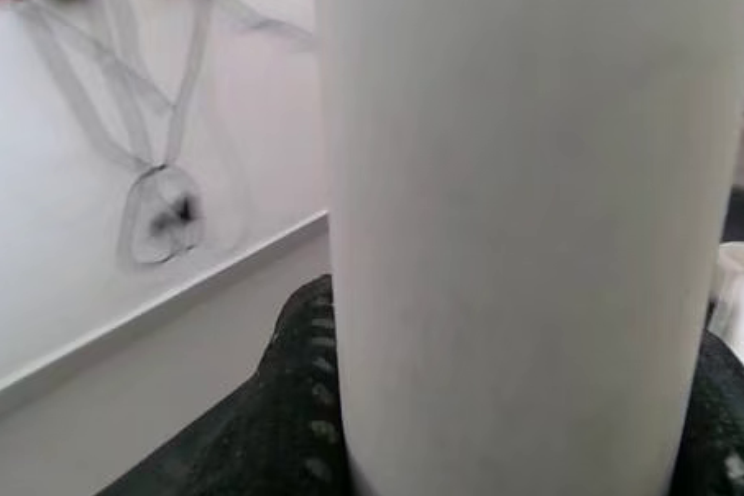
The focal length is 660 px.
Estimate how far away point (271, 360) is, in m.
0.070
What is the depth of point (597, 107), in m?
0.052
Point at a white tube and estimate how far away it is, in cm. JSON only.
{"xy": [539, 32], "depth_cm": 5.1}
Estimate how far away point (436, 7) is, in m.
0.052
